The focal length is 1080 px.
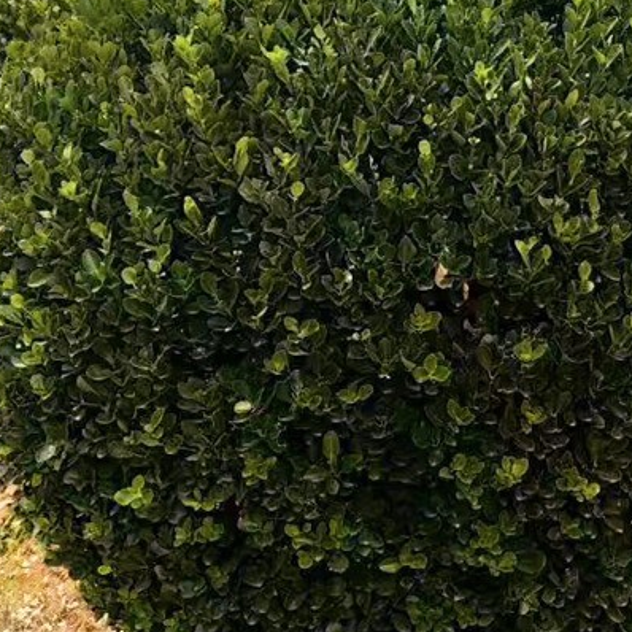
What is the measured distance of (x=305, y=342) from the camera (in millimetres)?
2998

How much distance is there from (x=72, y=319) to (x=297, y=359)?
0.69 meters

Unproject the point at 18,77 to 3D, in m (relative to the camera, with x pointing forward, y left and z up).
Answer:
(3.82, 1.01, 0.82)

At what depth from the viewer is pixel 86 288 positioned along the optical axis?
320 centimetres

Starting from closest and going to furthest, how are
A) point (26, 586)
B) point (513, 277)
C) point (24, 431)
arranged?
1. point (513, 277)
2. point (24, 431)
3. point (26, 586)

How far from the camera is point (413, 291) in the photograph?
3.01 meters

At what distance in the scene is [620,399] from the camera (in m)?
3.03

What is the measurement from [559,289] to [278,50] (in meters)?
1.03

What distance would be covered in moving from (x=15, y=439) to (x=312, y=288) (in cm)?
123

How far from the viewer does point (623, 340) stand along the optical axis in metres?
2.94

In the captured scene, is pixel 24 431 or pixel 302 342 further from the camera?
pixel 24 431

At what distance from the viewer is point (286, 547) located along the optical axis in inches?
126

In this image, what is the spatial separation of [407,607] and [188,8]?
1.95m

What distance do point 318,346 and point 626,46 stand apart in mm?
1278

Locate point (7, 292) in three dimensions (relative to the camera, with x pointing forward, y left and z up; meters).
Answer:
(3.42, 0.93, 0.07)

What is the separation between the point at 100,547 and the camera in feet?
11.4

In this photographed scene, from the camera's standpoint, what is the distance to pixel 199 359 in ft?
10.3

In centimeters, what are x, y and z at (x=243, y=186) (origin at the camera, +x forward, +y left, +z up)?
(299, 20, 36)

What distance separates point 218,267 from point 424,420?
0.73 metres

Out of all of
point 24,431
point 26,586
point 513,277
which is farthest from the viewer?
point 26,586

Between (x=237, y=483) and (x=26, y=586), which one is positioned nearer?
(x=237, y=483)

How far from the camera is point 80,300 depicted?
3223mm

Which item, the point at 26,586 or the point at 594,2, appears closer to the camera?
the point at 594,2
